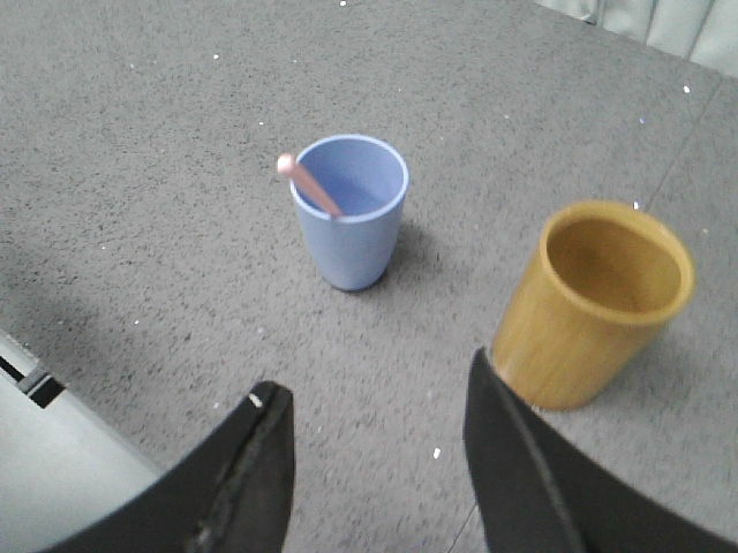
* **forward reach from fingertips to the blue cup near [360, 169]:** 31.5cm
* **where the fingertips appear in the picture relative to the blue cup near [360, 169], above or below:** below
